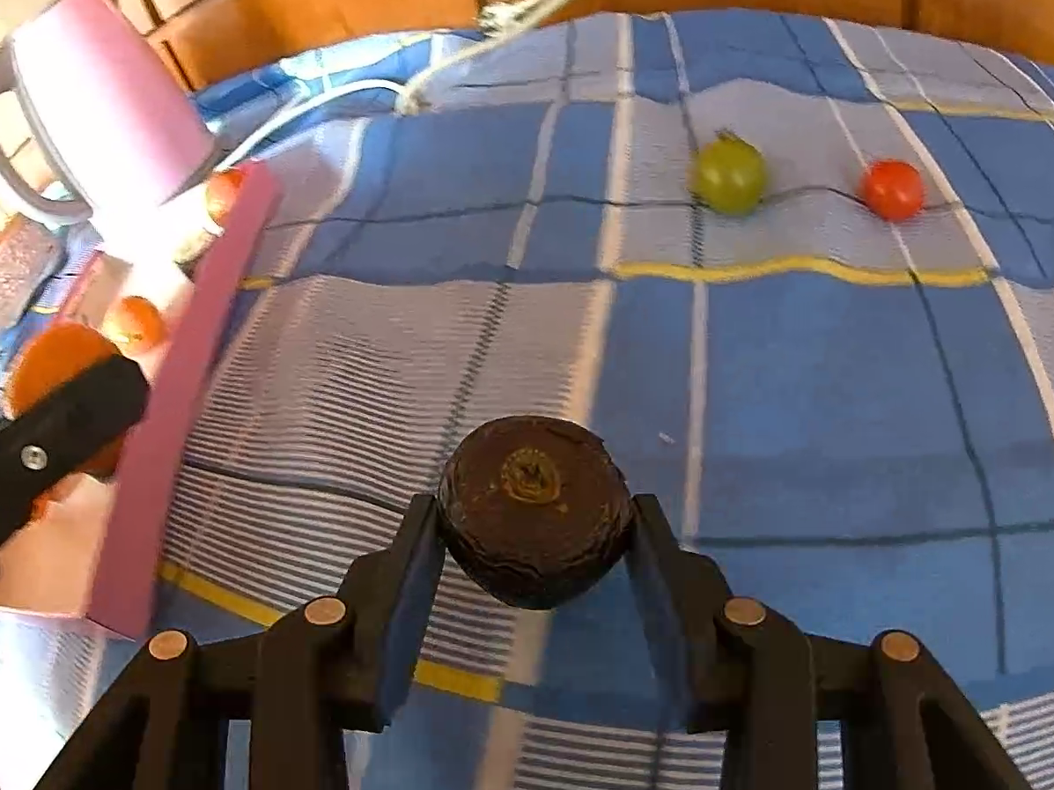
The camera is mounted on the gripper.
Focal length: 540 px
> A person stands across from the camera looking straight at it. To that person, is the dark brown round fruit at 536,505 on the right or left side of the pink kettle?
left
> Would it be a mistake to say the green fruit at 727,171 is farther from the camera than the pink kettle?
yes
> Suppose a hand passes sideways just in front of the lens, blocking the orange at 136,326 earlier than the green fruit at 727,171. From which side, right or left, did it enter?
left
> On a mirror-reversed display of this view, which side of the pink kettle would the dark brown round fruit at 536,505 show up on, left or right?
left
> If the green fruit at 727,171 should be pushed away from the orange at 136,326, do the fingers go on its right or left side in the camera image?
left
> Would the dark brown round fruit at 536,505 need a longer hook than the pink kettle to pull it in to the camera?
no
